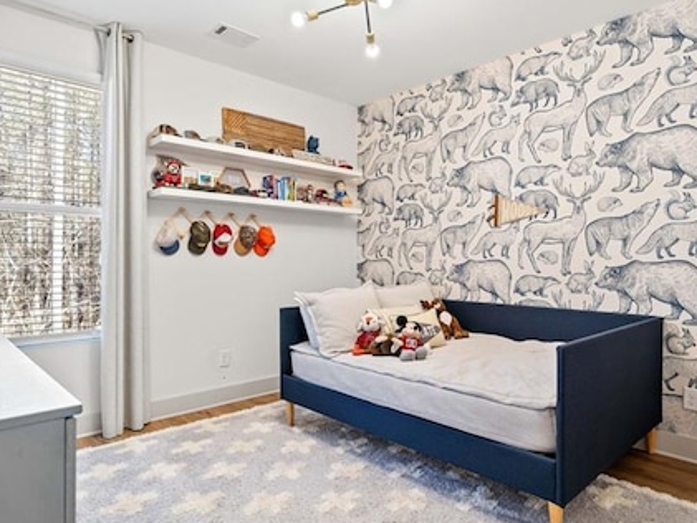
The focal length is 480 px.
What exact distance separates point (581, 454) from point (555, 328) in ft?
4.08

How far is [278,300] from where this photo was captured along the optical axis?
12.6 feet

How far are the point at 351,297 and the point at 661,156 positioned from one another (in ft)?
6.25

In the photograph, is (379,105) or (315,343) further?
(379,105)

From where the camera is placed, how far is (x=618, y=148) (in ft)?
8.75

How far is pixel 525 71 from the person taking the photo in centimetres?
312

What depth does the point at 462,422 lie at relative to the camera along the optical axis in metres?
2.01

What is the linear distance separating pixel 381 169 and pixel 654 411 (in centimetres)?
268

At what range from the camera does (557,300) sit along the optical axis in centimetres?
293

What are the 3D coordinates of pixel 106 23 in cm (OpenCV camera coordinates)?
(-141, -139, 297)

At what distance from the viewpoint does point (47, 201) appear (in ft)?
9.41

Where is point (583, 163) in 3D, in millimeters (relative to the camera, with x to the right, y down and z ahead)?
(1400, -582, 2812)

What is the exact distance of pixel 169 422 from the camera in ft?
10.0

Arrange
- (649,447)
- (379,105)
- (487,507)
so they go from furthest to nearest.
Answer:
(379,105), (649,447), (487,507)

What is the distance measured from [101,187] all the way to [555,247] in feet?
9.08

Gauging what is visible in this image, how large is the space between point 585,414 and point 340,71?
281 cm

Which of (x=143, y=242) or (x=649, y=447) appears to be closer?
(x=649, y=447)

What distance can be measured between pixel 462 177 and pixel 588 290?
121 cm

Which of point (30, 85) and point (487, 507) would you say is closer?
point (487, 507)

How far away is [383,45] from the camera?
3.09m

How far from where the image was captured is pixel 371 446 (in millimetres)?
2625

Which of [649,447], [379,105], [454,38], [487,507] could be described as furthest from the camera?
[379,105]

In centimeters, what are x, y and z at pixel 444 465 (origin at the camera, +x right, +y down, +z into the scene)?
(49, 104, 238)
